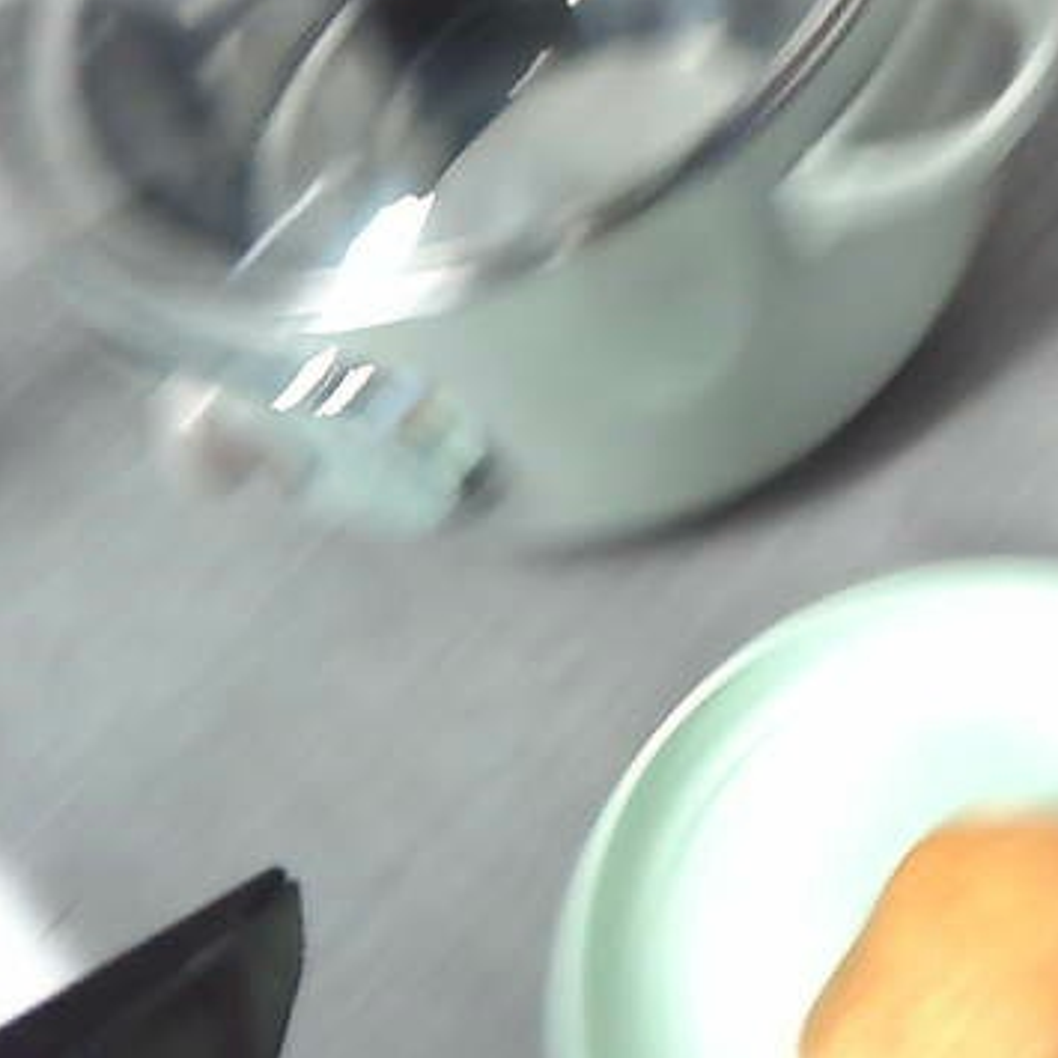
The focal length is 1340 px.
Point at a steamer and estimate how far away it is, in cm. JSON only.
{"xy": [648, 323], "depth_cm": 28.8}
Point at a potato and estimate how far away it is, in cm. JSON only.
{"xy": [970, 993], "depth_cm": 26.6}
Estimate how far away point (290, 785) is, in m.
0.389
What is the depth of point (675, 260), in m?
0.277
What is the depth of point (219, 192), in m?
0.389
